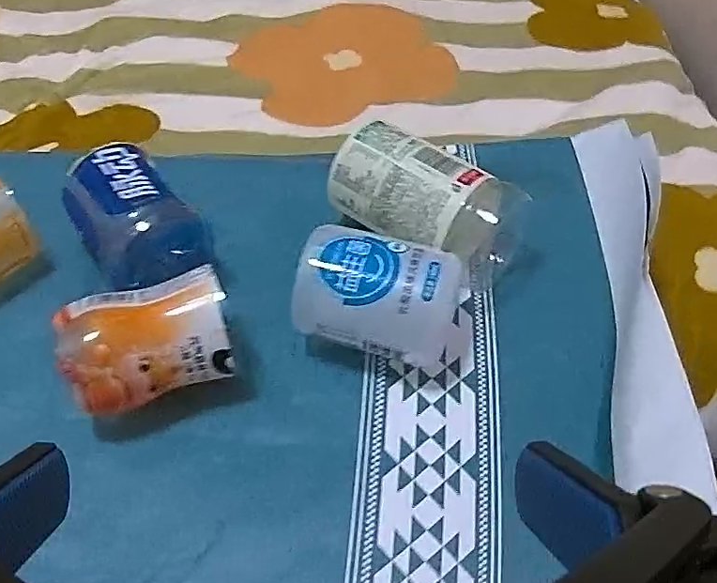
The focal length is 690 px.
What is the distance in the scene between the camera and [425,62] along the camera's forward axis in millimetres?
870

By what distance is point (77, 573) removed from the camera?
0.292 m

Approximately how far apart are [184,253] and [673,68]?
2.386 ft

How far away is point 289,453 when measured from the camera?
337 mm

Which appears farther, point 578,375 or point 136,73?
point 136,73

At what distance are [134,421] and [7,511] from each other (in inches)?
9.98

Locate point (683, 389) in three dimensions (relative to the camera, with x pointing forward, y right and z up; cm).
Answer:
(29.3, 14.9, -4.4)

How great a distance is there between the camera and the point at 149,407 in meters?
0.351

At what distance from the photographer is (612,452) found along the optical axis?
33.1 cm

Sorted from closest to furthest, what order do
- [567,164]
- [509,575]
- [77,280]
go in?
1. [509,575]
2. [77,280]
3. [567,164]

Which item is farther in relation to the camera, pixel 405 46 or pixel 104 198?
pixel 405 46

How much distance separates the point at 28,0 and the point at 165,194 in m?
0.902

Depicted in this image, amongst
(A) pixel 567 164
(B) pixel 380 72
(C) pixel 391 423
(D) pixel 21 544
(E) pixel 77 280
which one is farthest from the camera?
(B) pixel 380 72

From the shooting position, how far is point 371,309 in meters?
0.332

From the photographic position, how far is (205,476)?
0.328 metres

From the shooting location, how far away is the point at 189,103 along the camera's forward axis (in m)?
0.823

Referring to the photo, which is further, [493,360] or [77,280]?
[77,280]

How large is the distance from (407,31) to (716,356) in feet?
1.996

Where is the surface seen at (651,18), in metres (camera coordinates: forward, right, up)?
(0.944, 0.455, 0.409)

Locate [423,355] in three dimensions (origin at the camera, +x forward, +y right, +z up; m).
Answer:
(0.339, 0.032, -0.031)

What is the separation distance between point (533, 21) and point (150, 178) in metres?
0.748

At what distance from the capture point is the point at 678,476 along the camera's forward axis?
271 mm

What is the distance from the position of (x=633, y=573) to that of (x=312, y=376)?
0.982 ft
